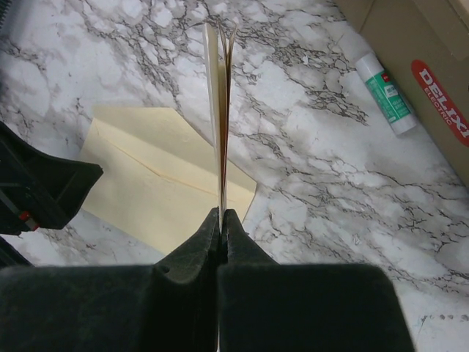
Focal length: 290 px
The glue stick is at a depth of 26.7 cm.
Measured point to point, the envelope at (155, 191) and the glue stick at (388, 98) are 26.4 cm apart.
In the real world, the longest dimension of the glue stick is about 8.2 cm.
